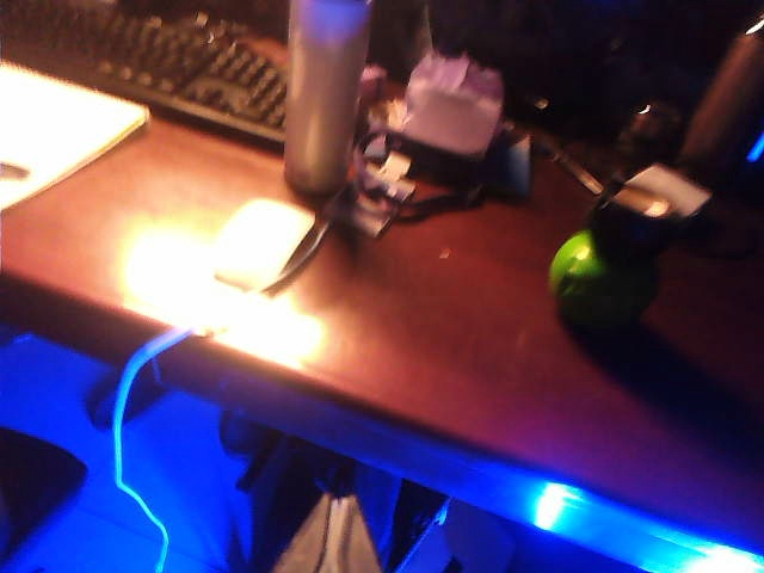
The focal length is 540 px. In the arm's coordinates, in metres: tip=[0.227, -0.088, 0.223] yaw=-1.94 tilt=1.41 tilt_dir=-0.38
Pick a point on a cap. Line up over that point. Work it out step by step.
Cap: at (632, 222)
Where the gripper would land: below the image
Offset right in the image: about 0.191 m
Offset up in the image: about 0.288 m
Image right, in the arm's axes = (cos(yaw), sin(yaw)) = (cos(-1.94), sin(-1.94)) = (-0.361, -0.933)
Image up, in the arm's axes = (-sin(yaw), cos(yaw)) = (0.933, -0.361)
Move = offset right * image right + offset up * image up = 0.191 * (-0.361, -0.933) + 0.288 * (0.933, -0.361) = (0.200, -0.282) m
New position = tip + move = (0.227, -0.088) + (0.200, -0.282) = (0.427, -0.370) m
Length of the move = sqrt(0.200^2 + (-0.282)^2) = 0.346 m
Already lined up (within 0.02 m)? 0.346 >= 0.02, so no
